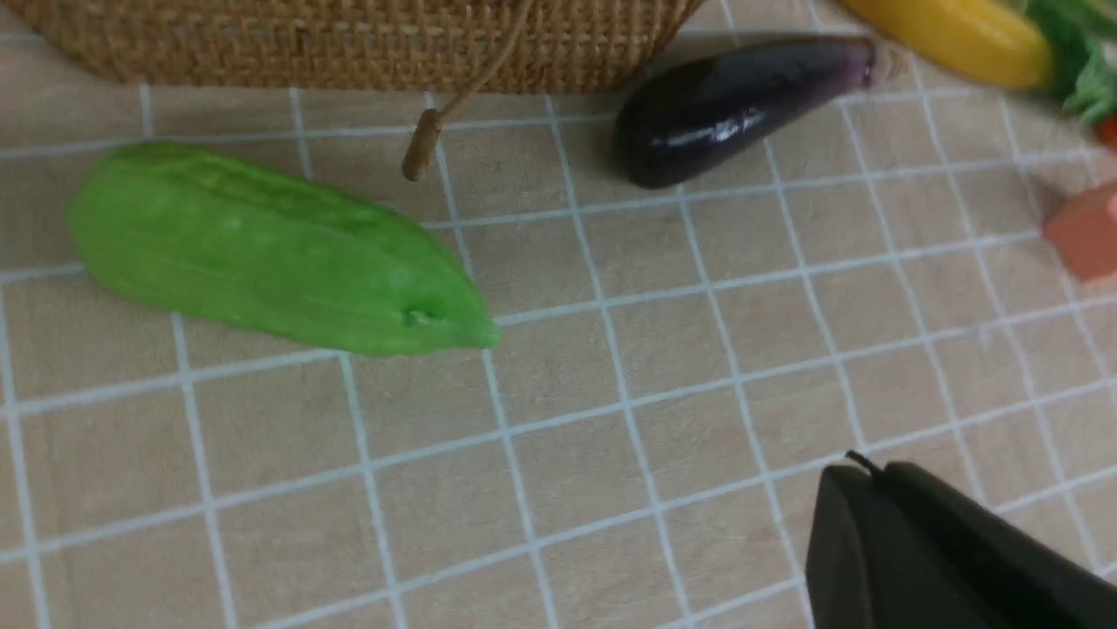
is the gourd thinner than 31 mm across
No.
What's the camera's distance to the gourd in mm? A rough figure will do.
227 mm.
